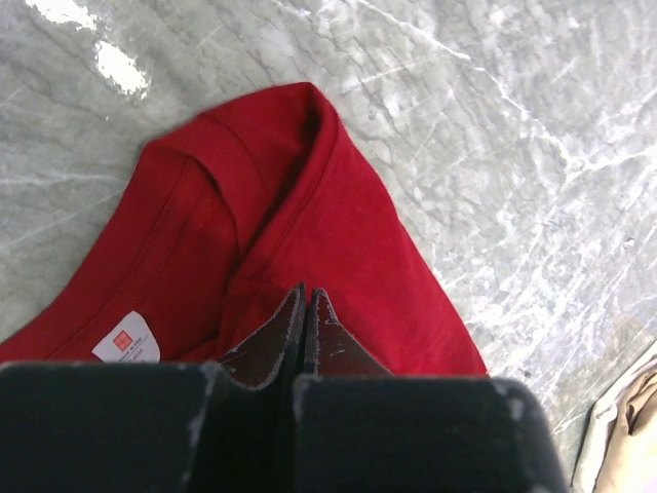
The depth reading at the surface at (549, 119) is 11 inches.
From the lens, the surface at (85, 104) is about 6 inches away.
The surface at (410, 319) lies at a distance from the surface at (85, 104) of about 8 inches.
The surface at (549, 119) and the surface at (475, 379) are 12 inches apart.
